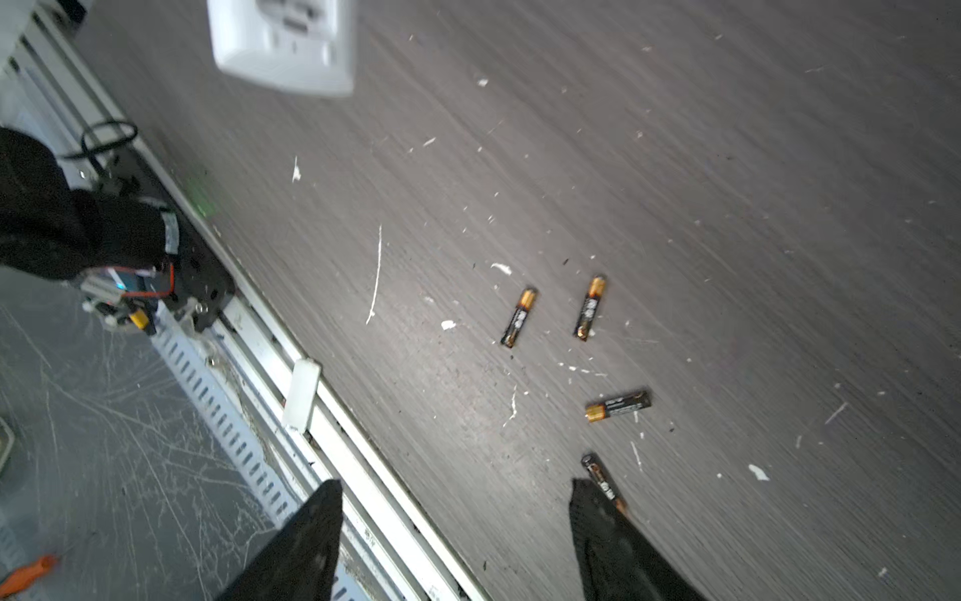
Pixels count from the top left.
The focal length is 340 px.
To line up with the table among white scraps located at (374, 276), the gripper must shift left.
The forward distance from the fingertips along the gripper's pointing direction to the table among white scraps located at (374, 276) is 208 mm.
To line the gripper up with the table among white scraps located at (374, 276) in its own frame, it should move 70 mm left and 23 mm down.
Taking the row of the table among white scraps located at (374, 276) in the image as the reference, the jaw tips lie below it.
